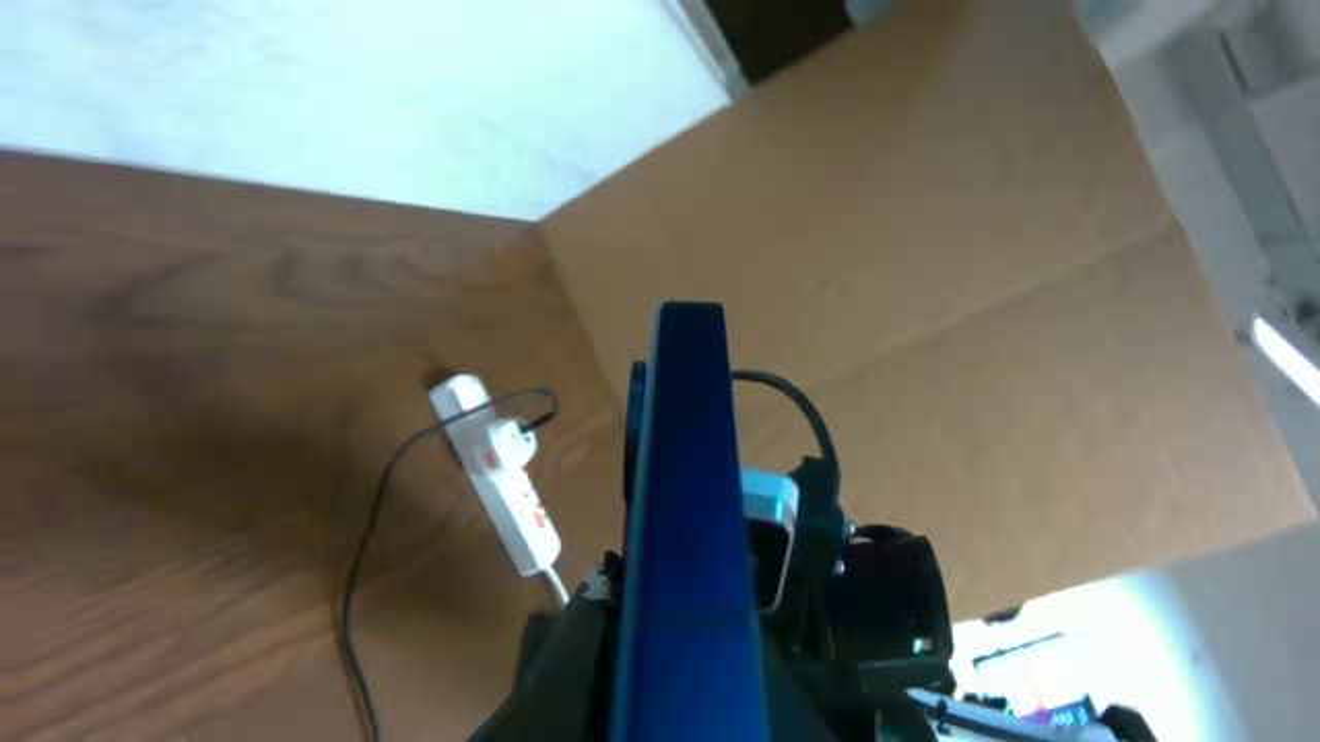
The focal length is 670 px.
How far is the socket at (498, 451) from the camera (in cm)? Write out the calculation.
Real size ≈ 20.9 cm
Edges: (460, 374), (554, 562)
Size in the image = √((554 − 460)² + (562 − 374)²) = 210 px
Depth = focal length × real size / size in the image = 670 × 20.9 / 210 = 66.7 cm
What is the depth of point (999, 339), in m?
0.88
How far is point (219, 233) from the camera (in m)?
0.51
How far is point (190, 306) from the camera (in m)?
0.46
